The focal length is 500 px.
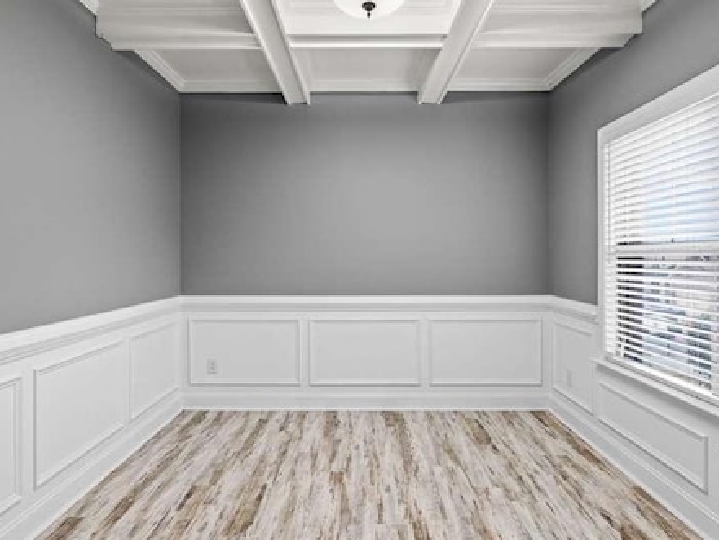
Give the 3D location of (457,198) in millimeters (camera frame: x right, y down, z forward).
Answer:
(852, -623, 4365)

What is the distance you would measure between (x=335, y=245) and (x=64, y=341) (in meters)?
2.28

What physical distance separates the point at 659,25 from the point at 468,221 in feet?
6.49

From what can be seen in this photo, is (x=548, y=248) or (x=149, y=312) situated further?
(x=548, y=248)

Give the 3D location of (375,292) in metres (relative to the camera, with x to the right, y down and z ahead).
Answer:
(0.14, 0.20, 4.39)

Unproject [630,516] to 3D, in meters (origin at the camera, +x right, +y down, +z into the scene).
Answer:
(1.37, 1.24, 2.54)

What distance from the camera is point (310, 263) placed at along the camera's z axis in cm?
438

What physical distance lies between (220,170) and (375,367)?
218cm

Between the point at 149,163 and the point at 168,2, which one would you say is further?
the point at 149,163

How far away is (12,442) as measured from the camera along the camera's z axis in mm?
2257

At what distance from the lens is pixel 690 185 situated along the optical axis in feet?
8.41

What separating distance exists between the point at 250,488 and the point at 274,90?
314 cm

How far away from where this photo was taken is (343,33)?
10.1ft

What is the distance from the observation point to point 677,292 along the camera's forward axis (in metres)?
2.67

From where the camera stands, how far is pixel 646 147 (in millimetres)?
2926

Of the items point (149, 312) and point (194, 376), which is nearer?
point (149, 312)

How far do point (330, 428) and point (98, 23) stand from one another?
3.12 metres

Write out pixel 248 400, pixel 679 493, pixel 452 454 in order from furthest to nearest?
pixel 248 400, pixel 452 454, pixel 679 493

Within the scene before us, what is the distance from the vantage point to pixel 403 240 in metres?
4.38

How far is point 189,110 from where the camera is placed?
14.3ft

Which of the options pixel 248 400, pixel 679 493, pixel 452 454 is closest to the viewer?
pixel 679 493

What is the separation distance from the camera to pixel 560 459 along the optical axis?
10.7 feet

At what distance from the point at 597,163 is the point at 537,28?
104 centimetres
